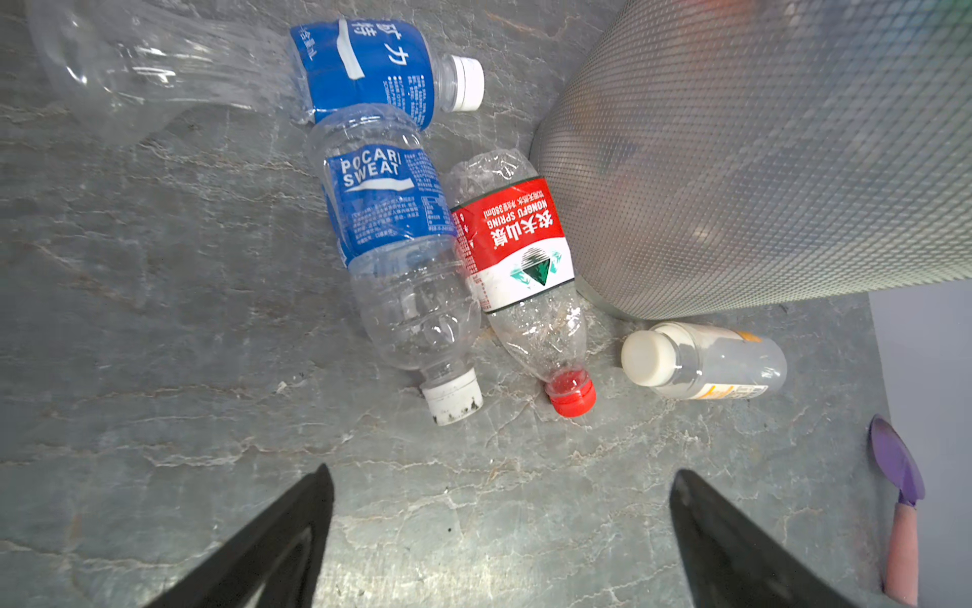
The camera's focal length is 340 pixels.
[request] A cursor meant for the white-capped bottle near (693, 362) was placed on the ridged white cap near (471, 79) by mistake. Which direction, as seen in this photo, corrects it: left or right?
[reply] right
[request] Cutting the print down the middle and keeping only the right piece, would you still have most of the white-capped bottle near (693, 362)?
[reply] yes
